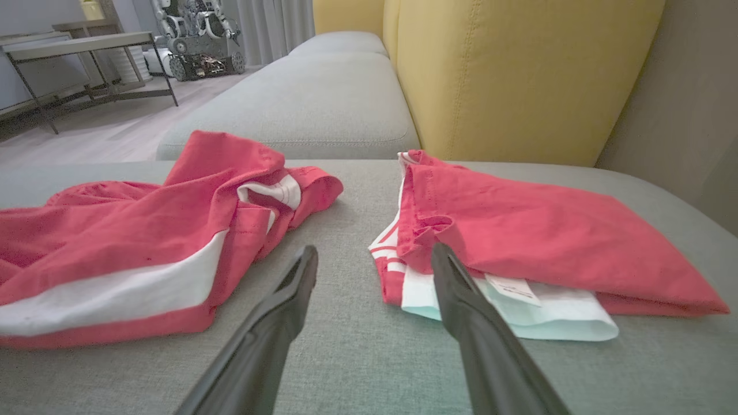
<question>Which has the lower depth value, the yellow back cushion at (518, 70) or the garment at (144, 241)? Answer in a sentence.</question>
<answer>The garment is nearer.</answer>
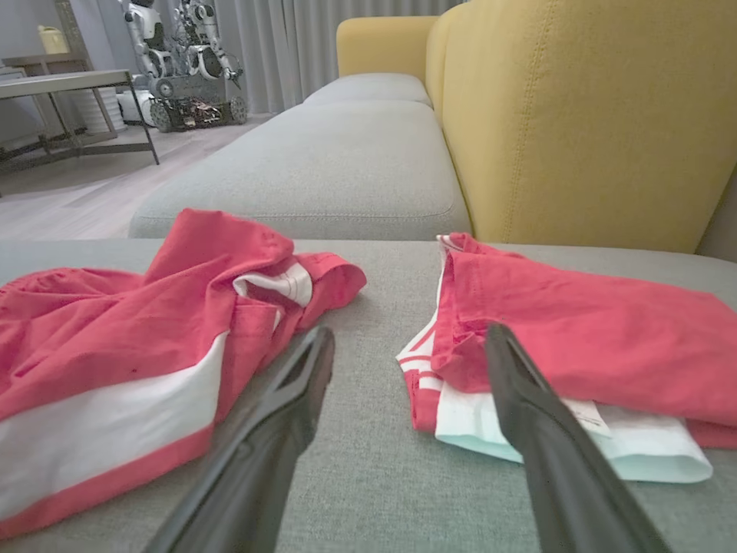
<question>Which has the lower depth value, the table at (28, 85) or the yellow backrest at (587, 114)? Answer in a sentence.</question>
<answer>The yellow backrest is nearer.</answer>
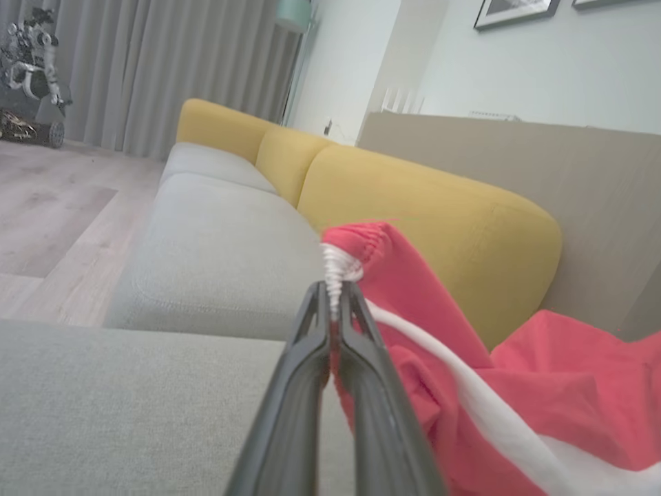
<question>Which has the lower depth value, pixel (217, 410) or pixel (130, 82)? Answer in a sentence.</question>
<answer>Pixel (217, 410) is nearer.</answer>
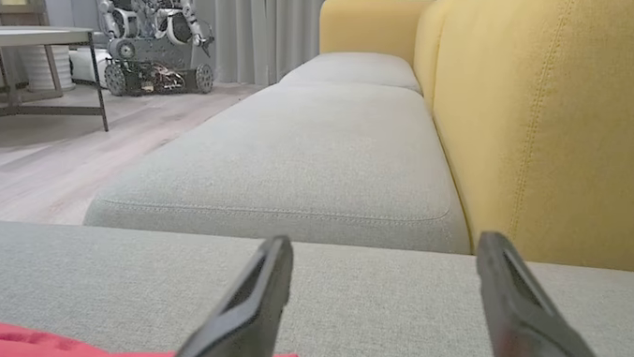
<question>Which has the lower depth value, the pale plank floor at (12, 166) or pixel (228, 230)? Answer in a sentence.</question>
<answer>Pixel (228, 230) is nearer.</answer>
